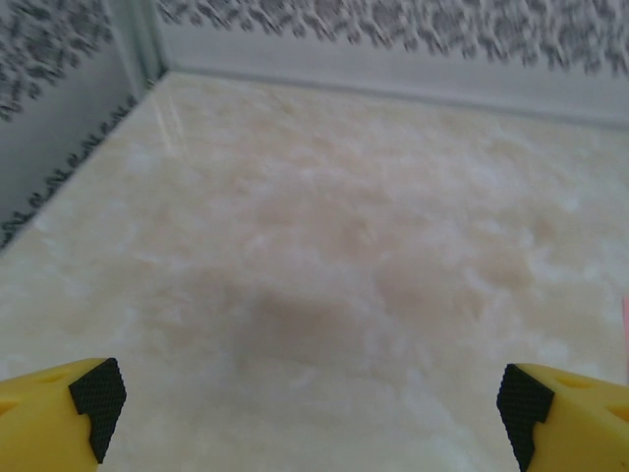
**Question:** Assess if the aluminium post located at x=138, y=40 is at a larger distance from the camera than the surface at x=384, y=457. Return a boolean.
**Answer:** True

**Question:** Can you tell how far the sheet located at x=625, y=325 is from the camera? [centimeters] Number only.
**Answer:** 24.5

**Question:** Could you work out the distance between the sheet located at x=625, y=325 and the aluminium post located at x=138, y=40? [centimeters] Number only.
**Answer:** 52.7

